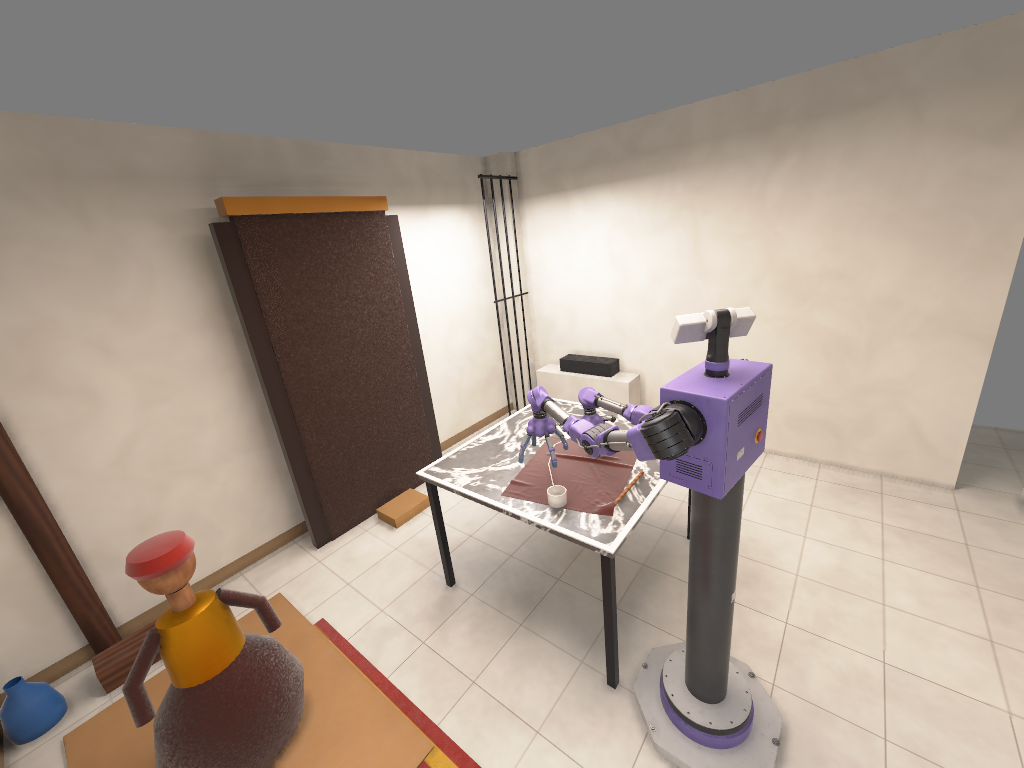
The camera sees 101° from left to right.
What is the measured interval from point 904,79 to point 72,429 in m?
4.714

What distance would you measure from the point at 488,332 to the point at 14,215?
10.369 ft

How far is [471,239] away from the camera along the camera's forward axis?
3.978 meters

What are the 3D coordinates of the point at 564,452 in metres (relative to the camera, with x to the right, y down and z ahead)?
(0.280, 0.365, 2.234)

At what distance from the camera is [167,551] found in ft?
4.502

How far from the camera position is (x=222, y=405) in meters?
2.553

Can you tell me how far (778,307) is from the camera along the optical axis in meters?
3.005

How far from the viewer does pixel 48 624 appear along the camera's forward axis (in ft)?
6.845

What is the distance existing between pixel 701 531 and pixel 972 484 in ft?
9.205

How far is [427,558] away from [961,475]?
3.634 meters

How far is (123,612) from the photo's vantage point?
2.309 meters

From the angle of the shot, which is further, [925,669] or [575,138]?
[575,138]

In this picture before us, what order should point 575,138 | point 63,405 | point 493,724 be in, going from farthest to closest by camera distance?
point 575,138 → point 63,405 → point 493,724

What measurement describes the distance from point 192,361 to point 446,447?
217.2cm

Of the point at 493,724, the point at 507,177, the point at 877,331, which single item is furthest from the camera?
the point at 507,177

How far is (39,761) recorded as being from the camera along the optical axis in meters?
1.770

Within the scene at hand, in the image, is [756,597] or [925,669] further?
[756,597]

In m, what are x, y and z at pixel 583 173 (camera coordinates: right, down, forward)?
(0.609, -1.794, 3.573)

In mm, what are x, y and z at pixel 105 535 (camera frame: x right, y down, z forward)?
(-2143, 799, 2210)

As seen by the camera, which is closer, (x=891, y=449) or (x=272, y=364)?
(x=272, y=364)

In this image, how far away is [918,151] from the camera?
234.7cm

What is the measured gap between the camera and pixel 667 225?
3.291 metres

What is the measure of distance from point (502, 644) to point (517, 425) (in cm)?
116.6
